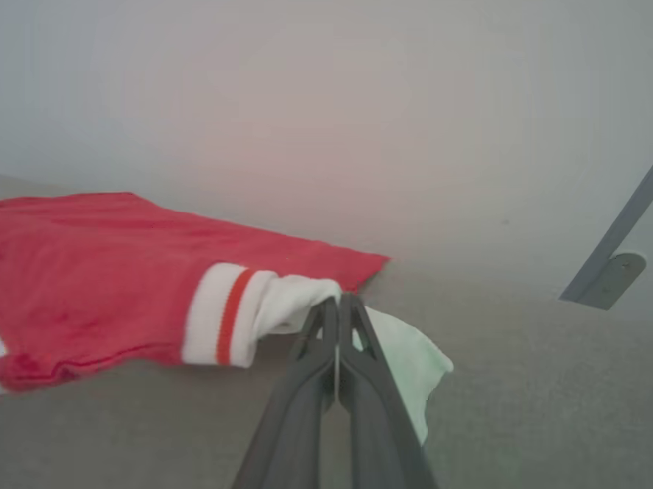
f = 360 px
Question: Find the difference in distance from the camera, point (83, 3) versus point (188, 481). A rough figure will do. Spell it out.
Answer: seven inches

Question: How far does point (573, 104) lie from the point of view of this shot? A rough figure will do. Spell it out.
Answer: thirteen inches

Question: From the camera, how far is the pale wall @ (304, 73)? A rough figure will do. Spell it out.
Answer: fifteen inches

